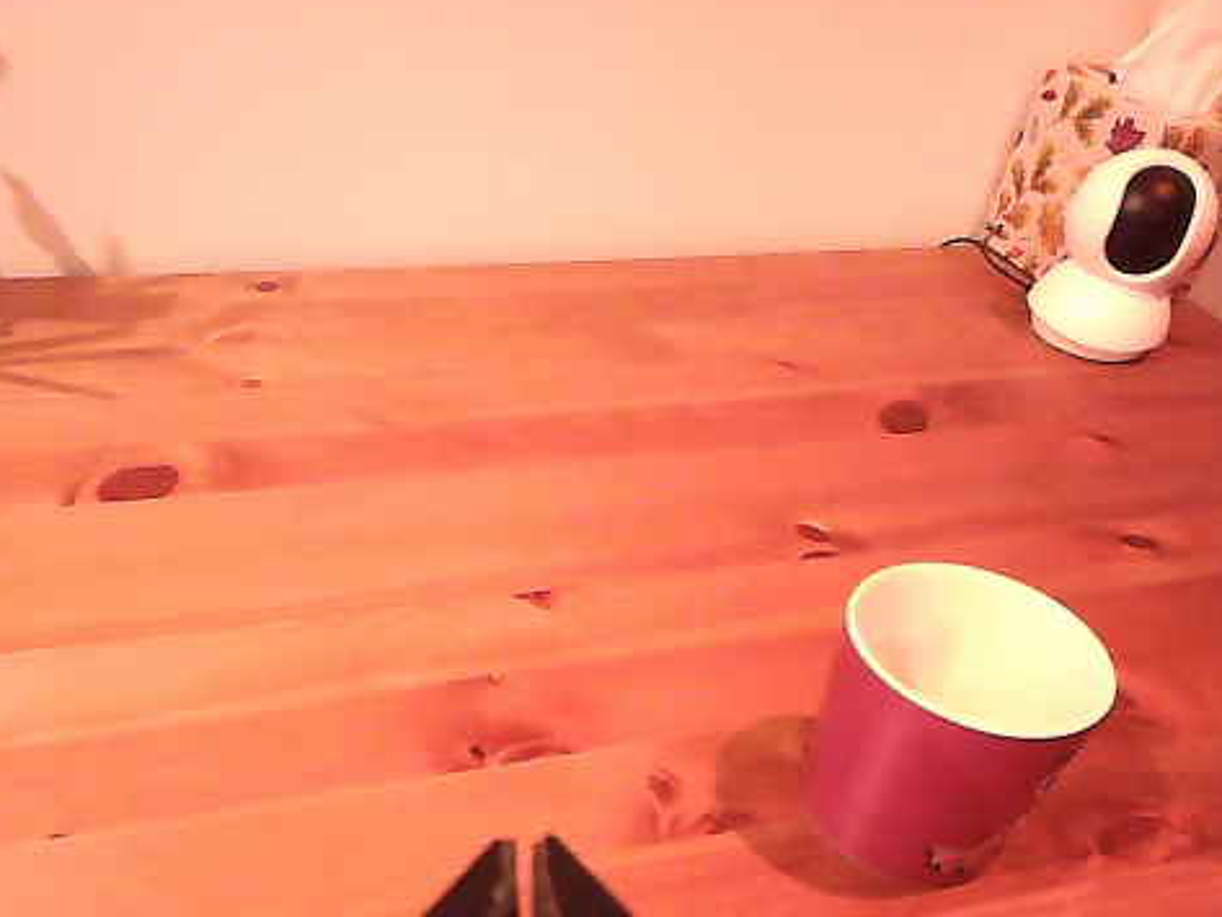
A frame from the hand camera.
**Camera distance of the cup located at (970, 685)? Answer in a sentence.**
The cup located at (970, 685) sits 41.1 centimeters from the camera.

